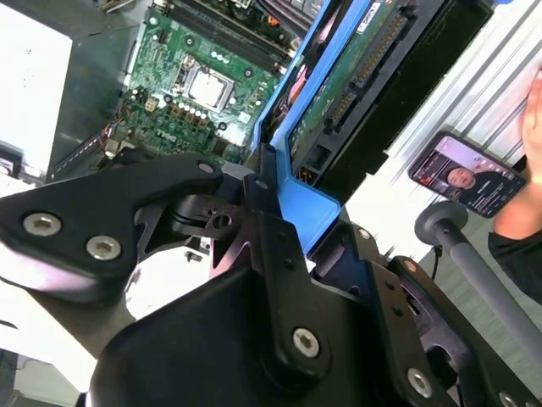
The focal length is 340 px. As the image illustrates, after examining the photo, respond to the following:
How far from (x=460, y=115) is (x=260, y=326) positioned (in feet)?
1.539

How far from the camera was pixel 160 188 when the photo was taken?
0.091 m

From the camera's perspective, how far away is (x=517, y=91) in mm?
421

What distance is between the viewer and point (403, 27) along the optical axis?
0.107 metres

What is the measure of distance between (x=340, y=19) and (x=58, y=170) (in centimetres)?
30.5

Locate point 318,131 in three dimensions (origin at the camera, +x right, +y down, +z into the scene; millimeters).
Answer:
(18, -27, 130)

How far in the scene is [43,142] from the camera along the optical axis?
0.297 m

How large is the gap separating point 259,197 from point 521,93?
469mm

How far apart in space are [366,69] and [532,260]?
2.107ft

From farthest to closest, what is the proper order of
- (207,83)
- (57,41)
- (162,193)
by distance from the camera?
(207,83)
(57,41)
(162,193)

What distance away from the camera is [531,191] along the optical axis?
0.500 meters

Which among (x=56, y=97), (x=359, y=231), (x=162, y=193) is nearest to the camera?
(x=162, y=193)

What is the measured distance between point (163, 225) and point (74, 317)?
1.71 inches

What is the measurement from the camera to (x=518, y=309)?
434 millimetres

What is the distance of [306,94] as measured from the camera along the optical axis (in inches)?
6.38

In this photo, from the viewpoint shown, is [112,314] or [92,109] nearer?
[112,314]

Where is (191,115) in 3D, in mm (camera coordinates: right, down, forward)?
(-98, -107, 418)

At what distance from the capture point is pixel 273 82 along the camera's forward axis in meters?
0.401

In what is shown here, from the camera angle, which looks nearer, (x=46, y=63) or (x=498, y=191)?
(x=46, y=63)

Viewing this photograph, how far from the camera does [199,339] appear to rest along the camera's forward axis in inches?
2.48

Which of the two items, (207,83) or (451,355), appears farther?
(207,83)

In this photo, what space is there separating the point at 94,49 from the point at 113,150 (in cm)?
15.5

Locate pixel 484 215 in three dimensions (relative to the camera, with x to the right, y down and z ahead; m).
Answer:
(0.328, 0.022, 0.508)
